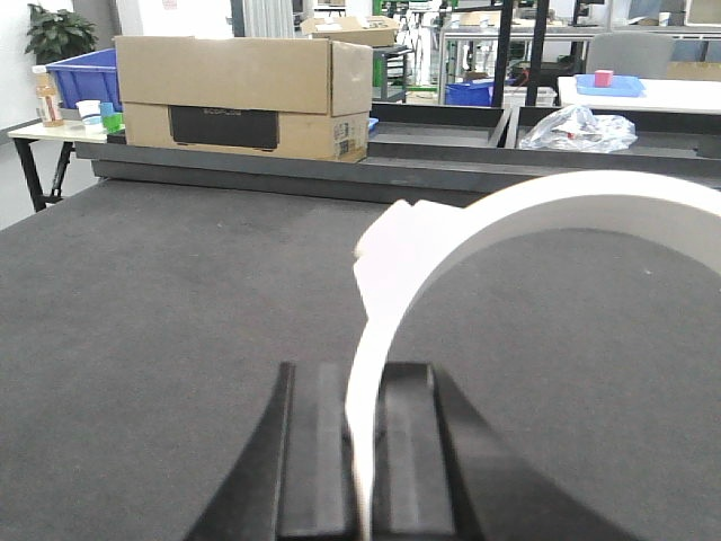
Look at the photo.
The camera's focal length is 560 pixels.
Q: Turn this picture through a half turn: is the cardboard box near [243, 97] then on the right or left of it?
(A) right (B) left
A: (A) right
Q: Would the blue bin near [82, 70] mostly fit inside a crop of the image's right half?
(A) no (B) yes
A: (A) no
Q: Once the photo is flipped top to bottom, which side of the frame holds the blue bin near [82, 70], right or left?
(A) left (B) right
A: (A) left
